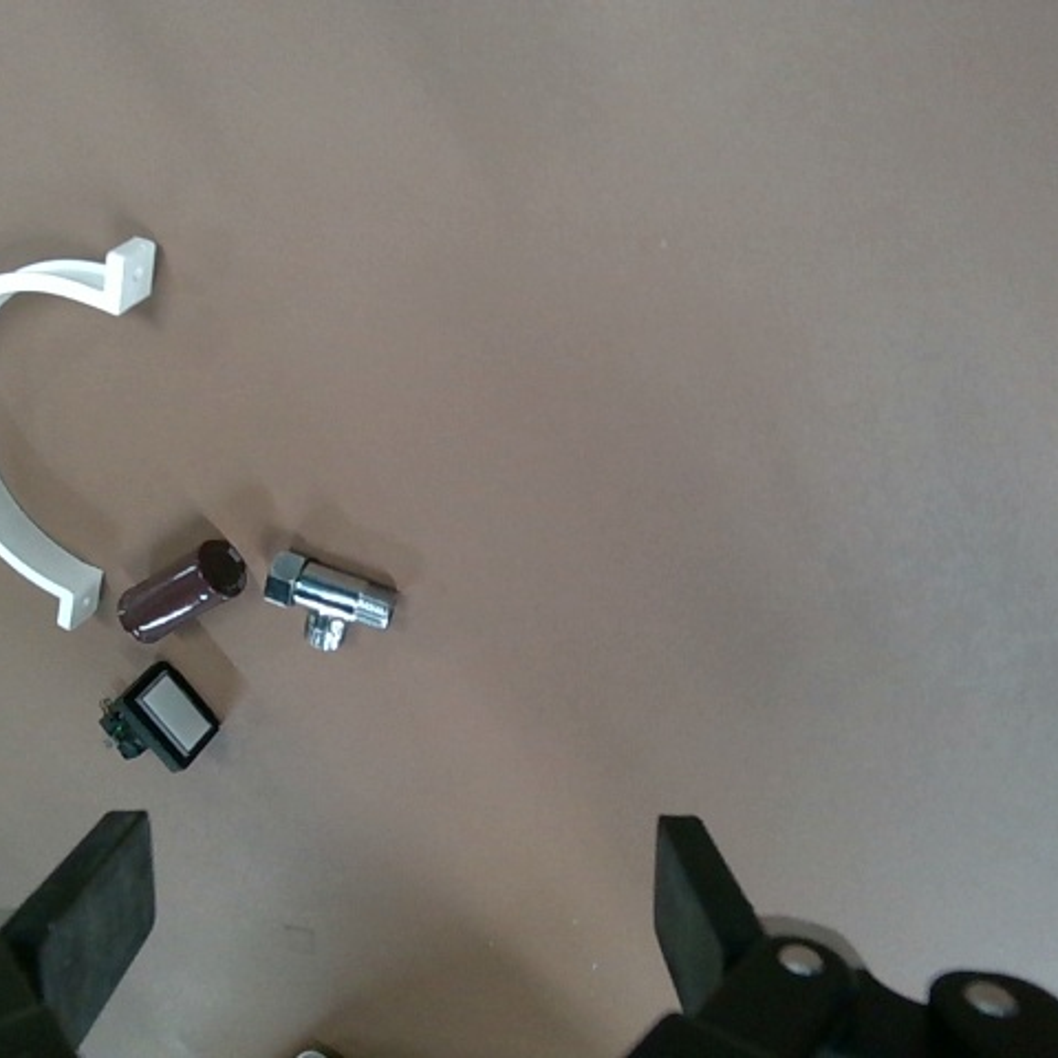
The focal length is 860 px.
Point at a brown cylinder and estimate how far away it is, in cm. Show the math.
Pixel: (208, 578)
Opposite edges: (125, 627), (242, 556)
Apparent size = √((242 - 125)² + (627 - 556)²) = 137 px
Real size ≈ 6.7 cm
Depth = focal length × real size / apparent size = 860 × 6.7 / 137 = 42.1 cm
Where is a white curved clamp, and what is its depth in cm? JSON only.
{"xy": [120, 285], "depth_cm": 33.5}
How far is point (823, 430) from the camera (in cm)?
31.4
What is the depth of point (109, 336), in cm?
37.1
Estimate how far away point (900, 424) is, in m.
0.306
